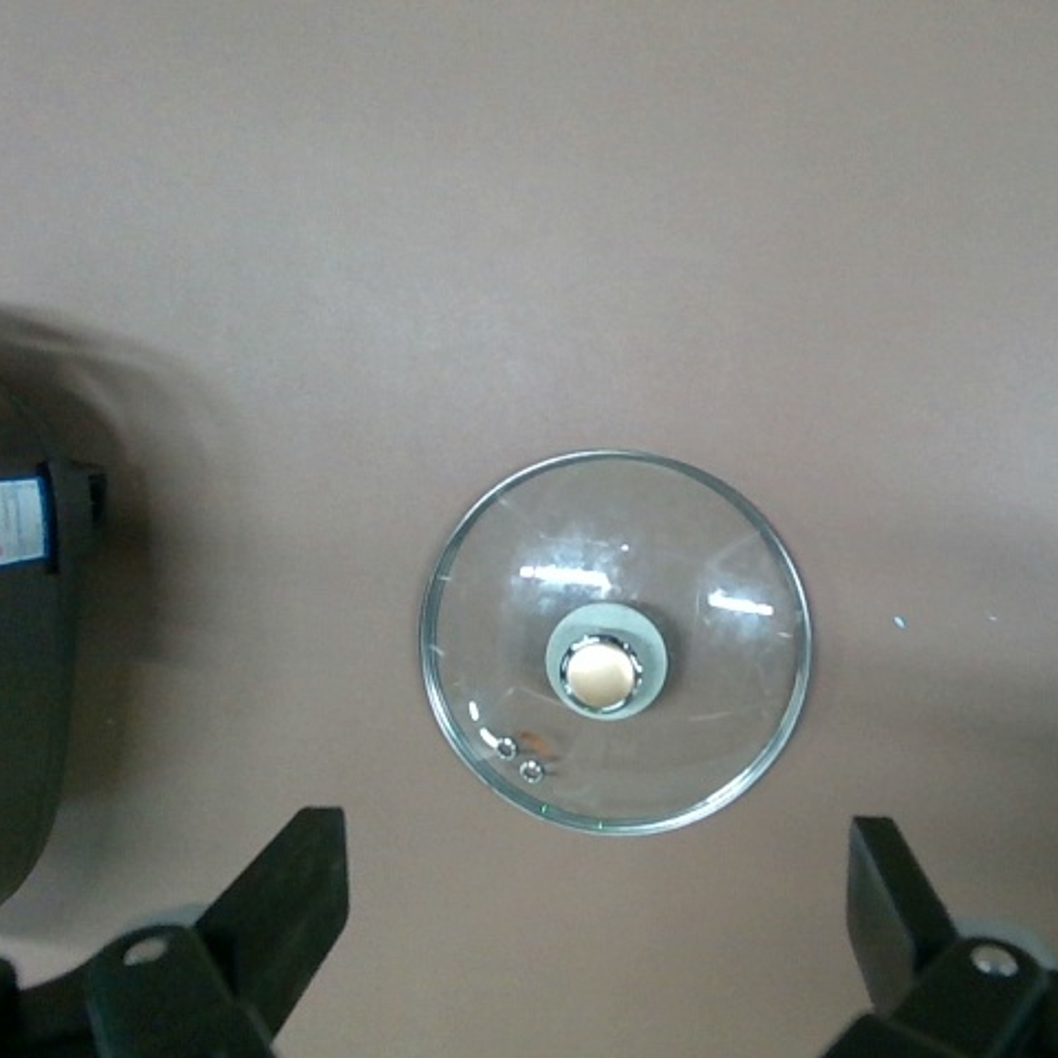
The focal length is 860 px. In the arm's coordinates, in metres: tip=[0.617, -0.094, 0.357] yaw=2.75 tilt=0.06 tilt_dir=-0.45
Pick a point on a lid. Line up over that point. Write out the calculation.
Lid: at (602, 675)
Where the gripper would land: (670, 590)
Offset right in the image ≈ -0.036 m
Offset up in the image ≈ -0.040 m
Image right, in the arm's axes = (cos(yaw), sin(yaw)) = (cos(2.75), sin(2.75)) = (-0.924, 0.382)
Image up, in the arm's axes = (-sin(yaw), cos(yaw)) = (-0.382, -0.924)
Move = offset right × image right + offset up × image up = -0.036 × (-0.924, 0.382) + (-0.040) × (-0.382, -0.924) = (0.049, 0.023) m
New position = tip + move = (0.617, -0.094) + (0.049, 0.023) = (0.666, -0.071) m
Length of the move = √(0.049² + 0.023²) = 0.054 m
Lined up before the move (within 0.02 m)? 0.054 ≥ 0.02, so no
